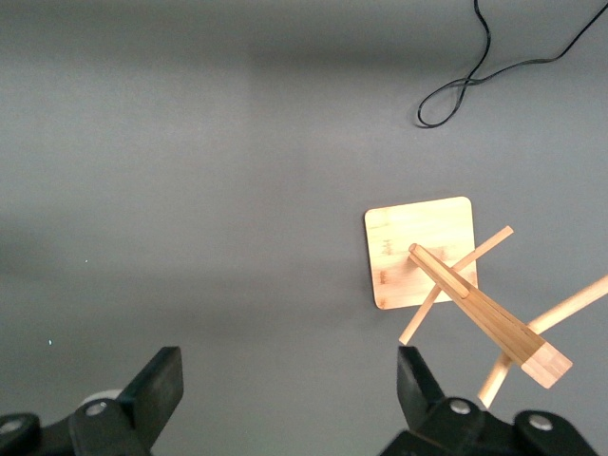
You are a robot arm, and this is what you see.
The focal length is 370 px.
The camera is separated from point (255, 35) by 21.1 inches.
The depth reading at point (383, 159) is 21.8 inches.
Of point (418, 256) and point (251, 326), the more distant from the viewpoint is point (251, 326).
